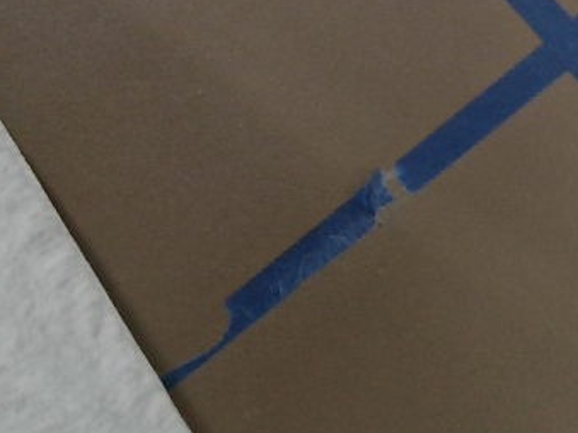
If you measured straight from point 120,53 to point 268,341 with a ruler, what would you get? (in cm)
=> about 9.3 cm
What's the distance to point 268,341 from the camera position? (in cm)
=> about 22.0 cm
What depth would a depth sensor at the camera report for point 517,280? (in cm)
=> about 22.1 cm
